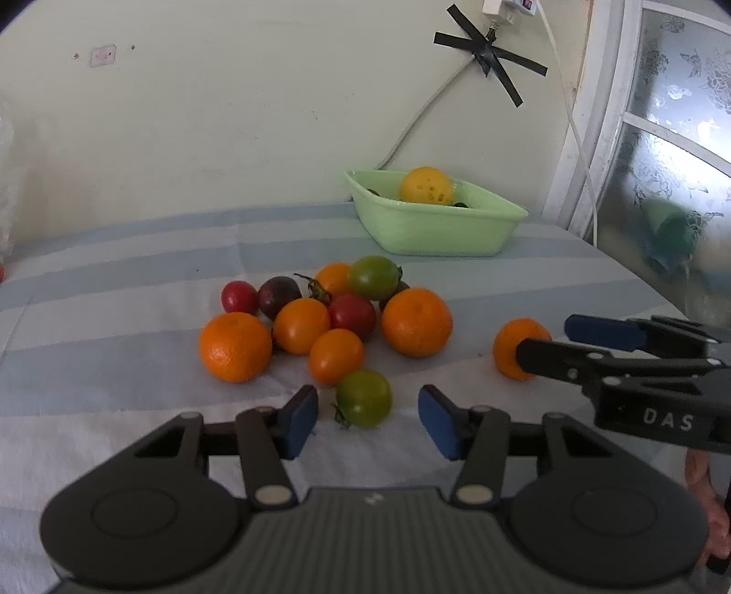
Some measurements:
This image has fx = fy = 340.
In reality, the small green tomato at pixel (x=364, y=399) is 0.026m wide.
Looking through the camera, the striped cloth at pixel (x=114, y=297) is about 0.206m away.
